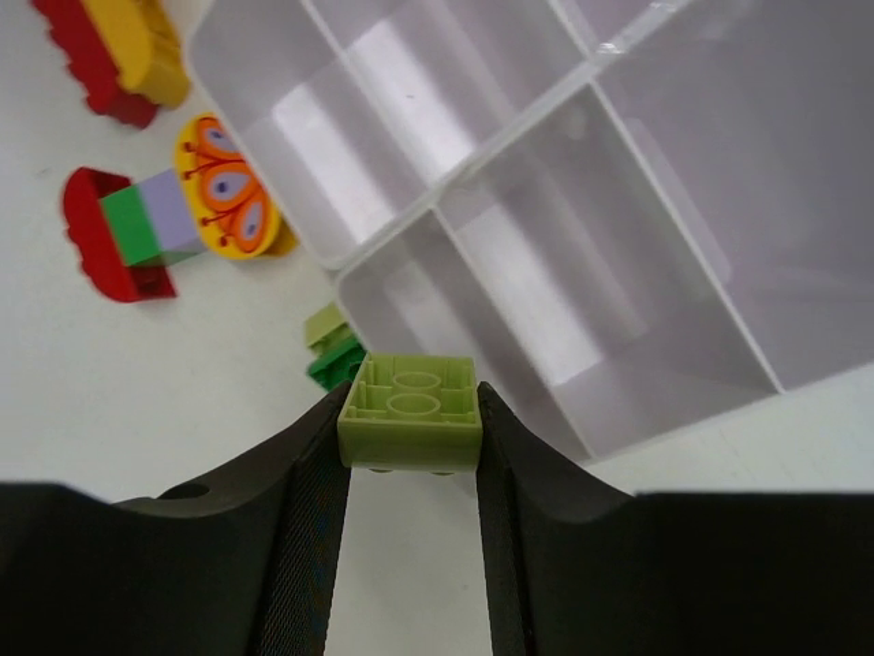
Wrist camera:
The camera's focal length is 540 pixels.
**Question:** Would getting the green lego at (411, 417) to the green brick at (126, 212) involve moving it closer to the camera or farther from the camera?
**Answer:** Farther

**Question:** Using the purple brick at (165, 204) as the origin, is the green lego at (411, 417) up or down along the image's vertical axis?
**Answer:** Down

**Question:** In terms of the image's left and right, which way does the green lego at (411, 417) go to reach the green brick at (126, 212)?
**Answer:** Left

**Question:** Looking at the gripper camera image, is the green lego at (411, 417) wider than 0.013 meters? (Y/N)
**Answer:** Y

**Question:** The purple brick at (165, 204) is the destination. Which way should the green lego at (411, 417) be pushed: left or right?
**Answer:** Left

**Question:** On the screen, which way vertically is the green lego at (411, 417) from the green brick at (126, 212)? Up or down?
**Answer:** Down

**Question:** to bring the green lego at (411, 417) to the purple brick at (165, 204), closer to camera or farther from camera?
**Answer:** Farther

